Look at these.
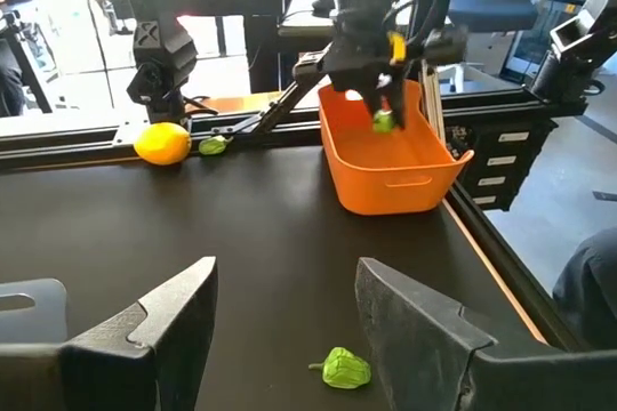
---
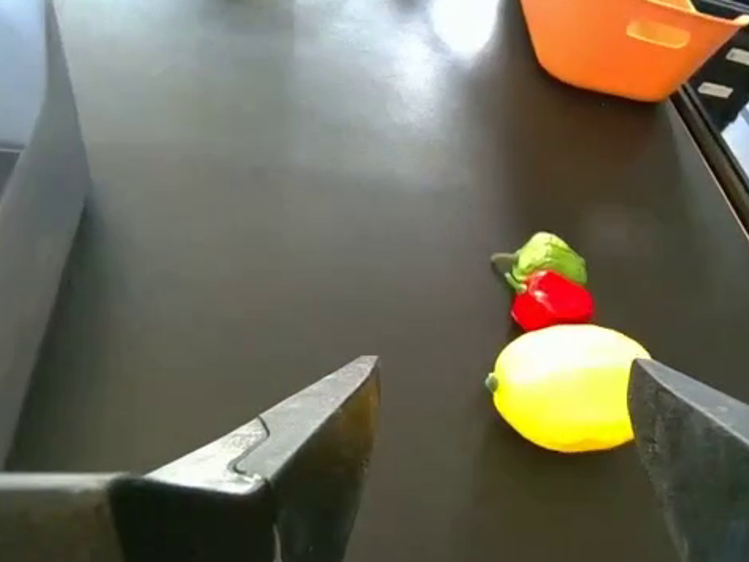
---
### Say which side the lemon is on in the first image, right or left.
left

